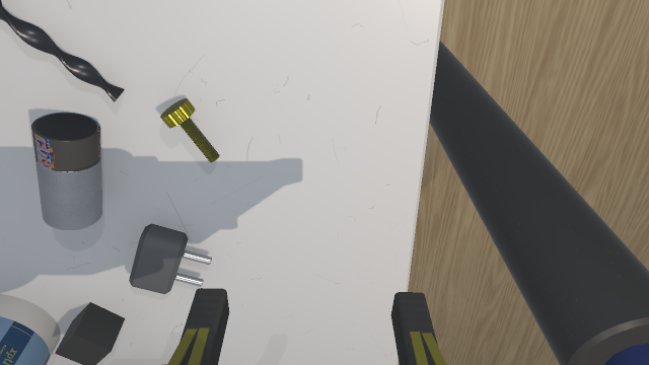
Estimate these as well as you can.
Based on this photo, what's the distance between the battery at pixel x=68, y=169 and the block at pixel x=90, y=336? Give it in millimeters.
123 mm.
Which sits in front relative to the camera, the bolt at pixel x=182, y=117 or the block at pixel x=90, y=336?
The bolt.
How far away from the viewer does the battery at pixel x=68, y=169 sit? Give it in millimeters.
187 mm.
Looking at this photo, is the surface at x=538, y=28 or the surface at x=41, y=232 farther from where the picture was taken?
The surface at x=538, y=28.
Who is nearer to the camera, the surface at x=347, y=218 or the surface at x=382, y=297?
The surface at x=347, y=218.
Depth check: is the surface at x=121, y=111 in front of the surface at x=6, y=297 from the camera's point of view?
Yep.
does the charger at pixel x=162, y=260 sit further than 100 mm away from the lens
Yep.
